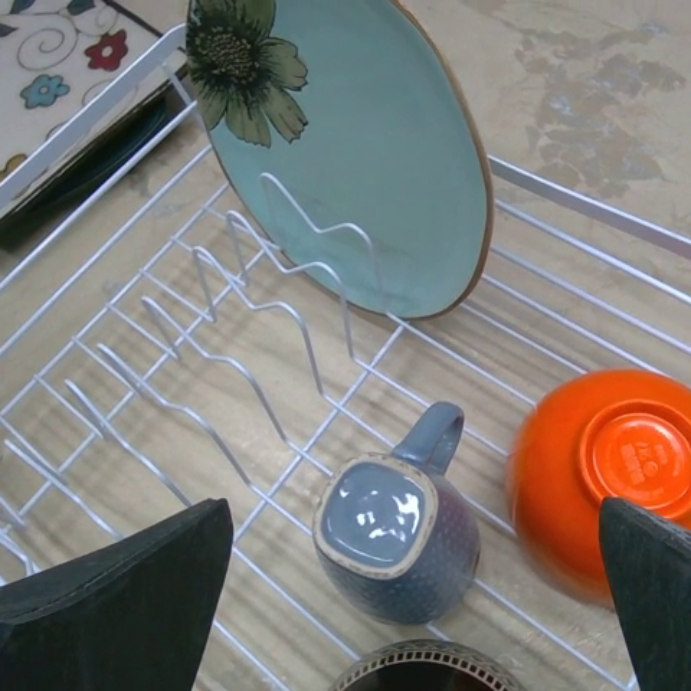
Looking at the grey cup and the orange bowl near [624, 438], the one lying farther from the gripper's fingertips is the orange bowl.
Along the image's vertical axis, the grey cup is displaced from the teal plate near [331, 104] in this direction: down.
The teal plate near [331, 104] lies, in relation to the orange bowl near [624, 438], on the left side of it in the image.
